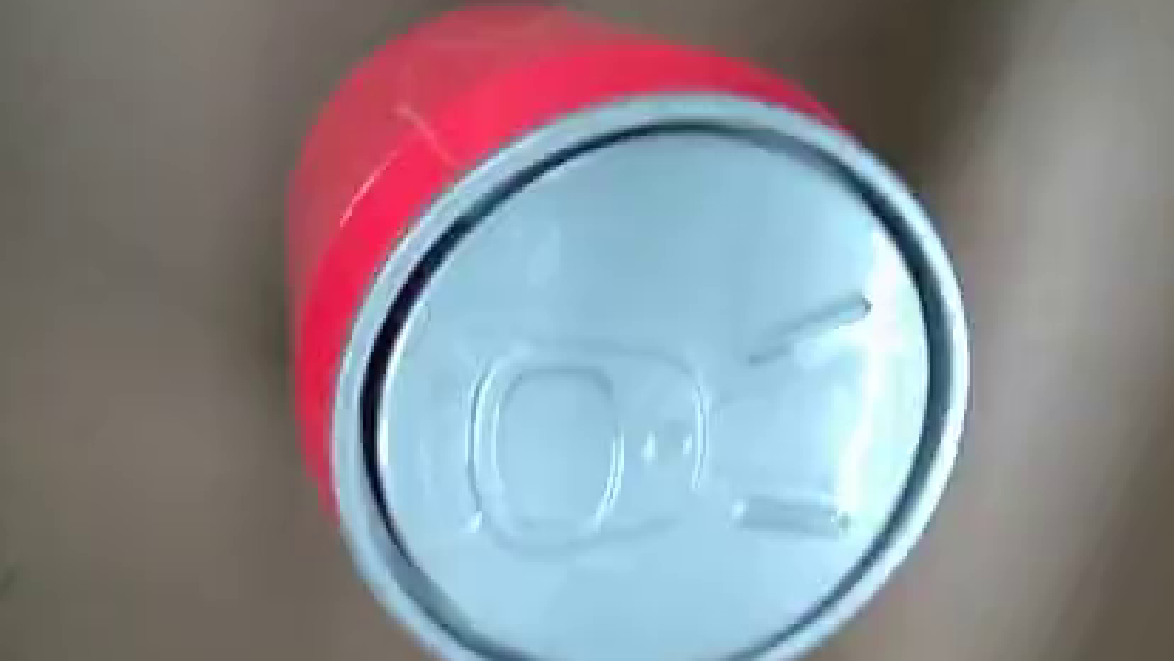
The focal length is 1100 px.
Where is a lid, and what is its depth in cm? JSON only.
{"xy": [653, 378], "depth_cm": 27.3}
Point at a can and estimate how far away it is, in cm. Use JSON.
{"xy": [628, 324], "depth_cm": 26.6}
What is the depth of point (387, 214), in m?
0.26
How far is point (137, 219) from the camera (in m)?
0.42
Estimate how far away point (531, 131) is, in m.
0.24
